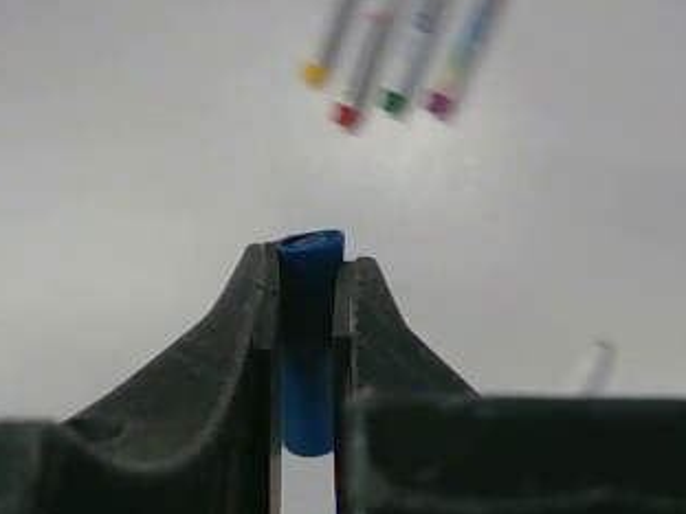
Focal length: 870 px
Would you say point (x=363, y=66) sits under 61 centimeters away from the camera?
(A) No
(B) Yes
(B)
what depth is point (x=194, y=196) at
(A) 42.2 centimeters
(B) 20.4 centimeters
(A)
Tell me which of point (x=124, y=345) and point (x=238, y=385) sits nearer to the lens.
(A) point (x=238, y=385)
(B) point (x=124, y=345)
(A)
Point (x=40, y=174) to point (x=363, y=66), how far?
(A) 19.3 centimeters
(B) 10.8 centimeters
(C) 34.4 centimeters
(A)
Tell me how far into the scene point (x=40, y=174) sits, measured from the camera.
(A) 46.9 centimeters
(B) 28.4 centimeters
(A)
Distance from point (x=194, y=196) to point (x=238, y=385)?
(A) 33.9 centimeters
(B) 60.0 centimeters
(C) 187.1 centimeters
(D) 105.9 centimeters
(A)
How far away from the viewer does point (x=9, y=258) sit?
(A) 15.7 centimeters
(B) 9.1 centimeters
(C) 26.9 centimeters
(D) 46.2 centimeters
(D)
